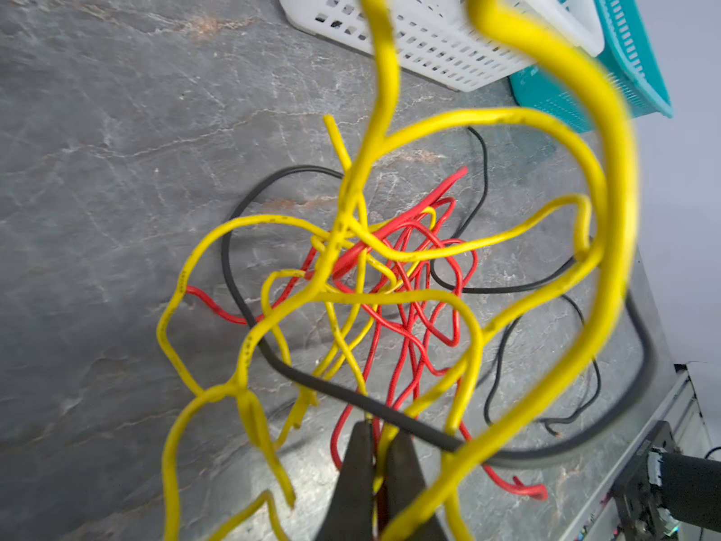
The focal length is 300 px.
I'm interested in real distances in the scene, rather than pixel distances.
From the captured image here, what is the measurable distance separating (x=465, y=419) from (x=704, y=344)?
61.0 centimetres

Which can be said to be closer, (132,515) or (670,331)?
(132,515)

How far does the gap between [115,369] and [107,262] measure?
3.9cm

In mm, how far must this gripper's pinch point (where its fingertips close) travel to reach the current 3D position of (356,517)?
36

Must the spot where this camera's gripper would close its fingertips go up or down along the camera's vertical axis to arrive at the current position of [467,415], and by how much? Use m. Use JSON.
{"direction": "down", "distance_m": 0.044}

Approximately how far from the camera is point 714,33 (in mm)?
480

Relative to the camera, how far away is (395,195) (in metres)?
0.218

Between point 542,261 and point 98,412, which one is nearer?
point 98,412

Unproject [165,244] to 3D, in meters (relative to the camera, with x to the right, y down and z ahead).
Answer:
(-0.084, -0.011, 0.136)

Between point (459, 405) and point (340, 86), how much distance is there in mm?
206

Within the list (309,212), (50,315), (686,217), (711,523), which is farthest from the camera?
(686,217)

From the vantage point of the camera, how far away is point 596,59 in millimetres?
276

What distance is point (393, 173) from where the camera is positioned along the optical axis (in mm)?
222

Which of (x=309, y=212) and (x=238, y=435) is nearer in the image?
(x=238, y=435)

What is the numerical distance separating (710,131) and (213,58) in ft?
2.485

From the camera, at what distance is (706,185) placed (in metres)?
0.493

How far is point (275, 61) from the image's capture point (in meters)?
0.186

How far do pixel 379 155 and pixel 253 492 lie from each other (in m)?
0.141

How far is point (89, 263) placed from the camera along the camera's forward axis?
0.121m

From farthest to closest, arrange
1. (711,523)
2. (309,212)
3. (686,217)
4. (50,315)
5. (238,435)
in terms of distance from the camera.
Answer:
(686,217) > (711,523) > (309,212) > (238,435) > (50,315)

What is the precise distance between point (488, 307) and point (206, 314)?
207 millimetres

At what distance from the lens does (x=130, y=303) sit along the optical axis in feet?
0.411

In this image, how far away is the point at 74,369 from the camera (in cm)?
11.3

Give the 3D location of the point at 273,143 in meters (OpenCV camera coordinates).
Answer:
(-0.049, -0.068, 0.174)

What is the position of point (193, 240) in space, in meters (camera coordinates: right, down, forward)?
(-0.076, -0.013, 0.142)

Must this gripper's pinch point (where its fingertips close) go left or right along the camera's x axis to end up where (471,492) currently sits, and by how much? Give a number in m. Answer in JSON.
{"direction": "right", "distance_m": 0.070}

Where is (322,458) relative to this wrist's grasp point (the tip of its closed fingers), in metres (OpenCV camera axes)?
(-0.022, 0.037, 0.057)
